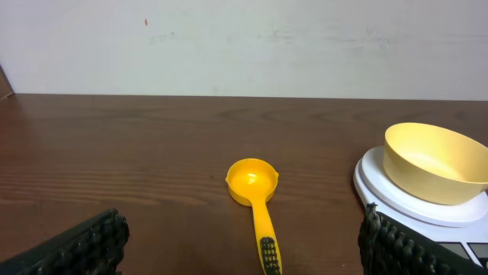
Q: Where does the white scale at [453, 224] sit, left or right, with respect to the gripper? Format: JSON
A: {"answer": "right"}
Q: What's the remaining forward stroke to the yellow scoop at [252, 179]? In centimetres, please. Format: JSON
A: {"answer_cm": 21.8}
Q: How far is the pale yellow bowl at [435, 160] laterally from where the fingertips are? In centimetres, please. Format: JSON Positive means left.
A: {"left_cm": -25.3}
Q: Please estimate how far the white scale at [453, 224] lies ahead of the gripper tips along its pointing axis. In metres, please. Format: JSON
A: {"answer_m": 0.123}
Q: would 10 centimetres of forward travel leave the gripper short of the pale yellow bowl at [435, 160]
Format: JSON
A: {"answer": true}
